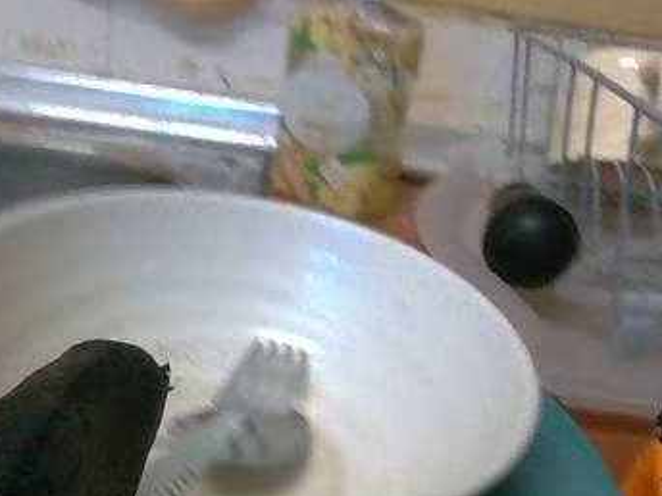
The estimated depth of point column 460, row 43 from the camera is 0.584 m.
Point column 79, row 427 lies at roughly 0.077 m from the camera.
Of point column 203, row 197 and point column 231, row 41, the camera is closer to point column 203, row 197.
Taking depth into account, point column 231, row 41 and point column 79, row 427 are 0.550 m apart.
